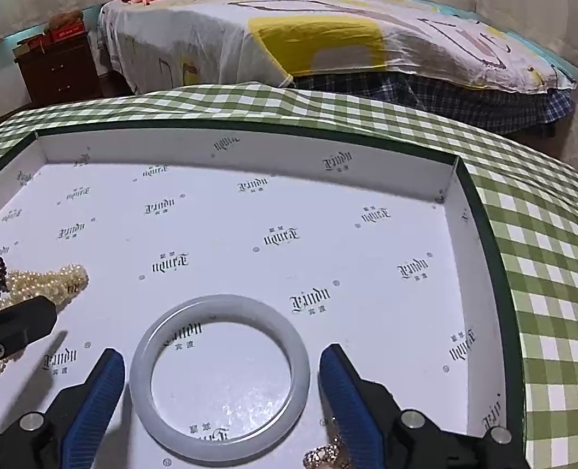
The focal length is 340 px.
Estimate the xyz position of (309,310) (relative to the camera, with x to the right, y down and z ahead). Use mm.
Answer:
(9, 33, 146)

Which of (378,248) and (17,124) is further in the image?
(17,124)

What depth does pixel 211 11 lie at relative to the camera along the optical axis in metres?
0.454

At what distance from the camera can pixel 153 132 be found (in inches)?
8.43

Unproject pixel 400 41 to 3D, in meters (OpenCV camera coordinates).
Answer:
(0.197, -0.315, 0.464)

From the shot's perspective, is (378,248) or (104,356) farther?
(378,248)

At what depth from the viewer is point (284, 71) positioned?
38.9 centimetres

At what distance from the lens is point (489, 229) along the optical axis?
0.142 metres

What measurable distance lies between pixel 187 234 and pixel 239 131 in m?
0.077

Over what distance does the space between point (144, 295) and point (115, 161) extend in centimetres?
13.7

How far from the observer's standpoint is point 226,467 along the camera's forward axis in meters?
0.095

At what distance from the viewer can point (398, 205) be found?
20.3 cm

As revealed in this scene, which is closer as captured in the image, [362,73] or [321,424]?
[321,424]

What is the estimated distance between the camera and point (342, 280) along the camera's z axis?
0.159 metres

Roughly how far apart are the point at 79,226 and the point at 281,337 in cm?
14.5

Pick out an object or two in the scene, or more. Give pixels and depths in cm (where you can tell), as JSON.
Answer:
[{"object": "white bangle", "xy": [220, 381]}, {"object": "box", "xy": [444, 184], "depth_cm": 19.9}]

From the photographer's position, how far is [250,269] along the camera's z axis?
161 mm

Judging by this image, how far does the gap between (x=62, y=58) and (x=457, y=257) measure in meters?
2.138
